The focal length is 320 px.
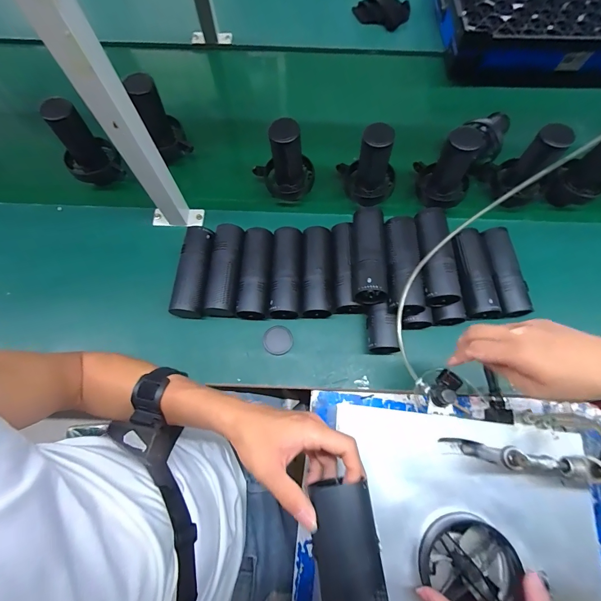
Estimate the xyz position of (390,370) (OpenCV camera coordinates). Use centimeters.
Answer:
(15.5, 12.0, 55.9)

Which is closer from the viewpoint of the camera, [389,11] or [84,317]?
[84,317]

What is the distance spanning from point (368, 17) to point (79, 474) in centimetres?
117.0

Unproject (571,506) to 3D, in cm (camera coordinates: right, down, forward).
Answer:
(31.0, 23.5, 37.1)

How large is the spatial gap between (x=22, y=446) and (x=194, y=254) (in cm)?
39.1

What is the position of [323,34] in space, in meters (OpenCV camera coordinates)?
(0.079, -0.906, 1.100)

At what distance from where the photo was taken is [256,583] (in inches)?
18.49

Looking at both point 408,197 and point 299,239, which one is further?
point 408,197

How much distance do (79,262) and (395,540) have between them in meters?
0.728

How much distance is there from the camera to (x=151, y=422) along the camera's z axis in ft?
1.153

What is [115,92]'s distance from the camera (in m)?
0.397

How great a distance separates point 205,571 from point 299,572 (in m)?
0.177

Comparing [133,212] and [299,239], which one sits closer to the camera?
[299,239]

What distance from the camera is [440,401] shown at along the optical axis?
0.433m

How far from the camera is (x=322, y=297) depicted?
1.818ft

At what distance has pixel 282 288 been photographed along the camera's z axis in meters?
0.566

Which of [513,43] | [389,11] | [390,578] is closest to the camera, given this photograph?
[390,578]

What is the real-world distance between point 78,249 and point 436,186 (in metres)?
0.729

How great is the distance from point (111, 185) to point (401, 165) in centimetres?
63.8

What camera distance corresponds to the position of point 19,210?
2.240 feet

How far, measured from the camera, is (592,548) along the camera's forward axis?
0.364m

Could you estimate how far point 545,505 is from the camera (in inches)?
14.71

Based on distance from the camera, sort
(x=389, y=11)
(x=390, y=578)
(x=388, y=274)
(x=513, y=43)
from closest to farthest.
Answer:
(x=390, y=578) < (x=388, y=274) < (x=513, y=43) < (x=389, y=11)
